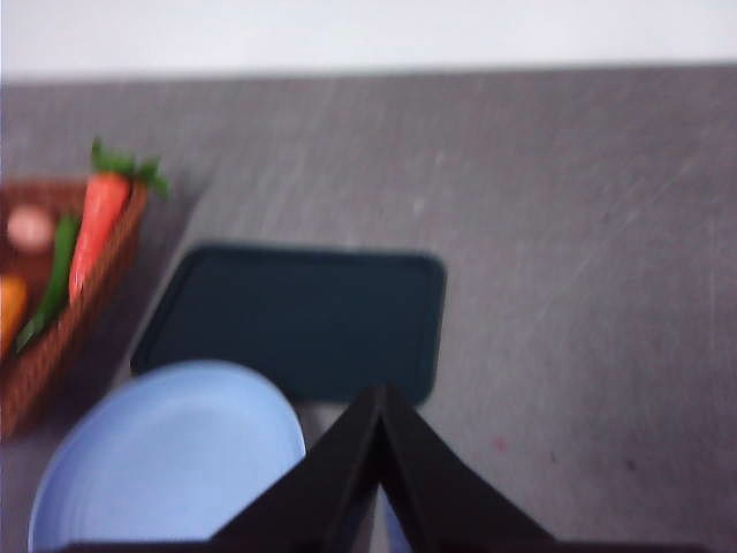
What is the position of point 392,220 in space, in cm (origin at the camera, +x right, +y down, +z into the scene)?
(1.5, -5.7, 54.6)

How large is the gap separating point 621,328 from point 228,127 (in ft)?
1.736

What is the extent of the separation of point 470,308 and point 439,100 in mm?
327

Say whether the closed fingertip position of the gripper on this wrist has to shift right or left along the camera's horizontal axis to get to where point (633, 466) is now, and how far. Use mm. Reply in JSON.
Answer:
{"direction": "right", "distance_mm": 181}

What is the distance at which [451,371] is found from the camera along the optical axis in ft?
1.417

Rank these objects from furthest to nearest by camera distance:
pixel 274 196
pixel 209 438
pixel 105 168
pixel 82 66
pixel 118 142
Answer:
pixel 82 66 > pixel 118 142 > pixel 274 196 > pixel 105 168 > pixel 209 438

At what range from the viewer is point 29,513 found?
1.310ft

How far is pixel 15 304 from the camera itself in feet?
1.587

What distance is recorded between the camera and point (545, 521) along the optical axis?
35.6 centimetres

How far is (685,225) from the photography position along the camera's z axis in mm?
501

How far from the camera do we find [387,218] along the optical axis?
0.549 metres

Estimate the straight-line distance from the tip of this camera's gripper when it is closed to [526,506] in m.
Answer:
0.292

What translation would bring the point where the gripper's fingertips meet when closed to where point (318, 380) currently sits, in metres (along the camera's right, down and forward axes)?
(-0.051, 0.060, 0.314)

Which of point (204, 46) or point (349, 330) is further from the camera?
point (204, 46)

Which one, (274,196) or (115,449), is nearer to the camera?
(115,449)

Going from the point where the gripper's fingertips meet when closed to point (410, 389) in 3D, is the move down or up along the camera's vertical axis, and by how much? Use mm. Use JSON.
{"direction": "down", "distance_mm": 64}

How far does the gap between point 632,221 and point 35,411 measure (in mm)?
556

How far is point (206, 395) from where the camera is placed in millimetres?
439

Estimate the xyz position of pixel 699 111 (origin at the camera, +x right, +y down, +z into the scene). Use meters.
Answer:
(0.372, -0.190, 0.603)

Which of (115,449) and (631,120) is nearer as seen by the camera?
(115,449)

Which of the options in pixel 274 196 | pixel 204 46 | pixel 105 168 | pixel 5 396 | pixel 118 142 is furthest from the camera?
pixel 204 46

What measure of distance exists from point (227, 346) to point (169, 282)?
0.349ft

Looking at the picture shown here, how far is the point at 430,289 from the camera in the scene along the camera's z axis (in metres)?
0.481

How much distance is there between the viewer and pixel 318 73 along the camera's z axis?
0.747m

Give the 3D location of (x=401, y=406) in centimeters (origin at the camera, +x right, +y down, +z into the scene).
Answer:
(0.5, 2.7, 10.6)

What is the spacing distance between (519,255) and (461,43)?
33.8 centimetres

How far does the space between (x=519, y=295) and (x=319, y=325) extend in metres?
0.184
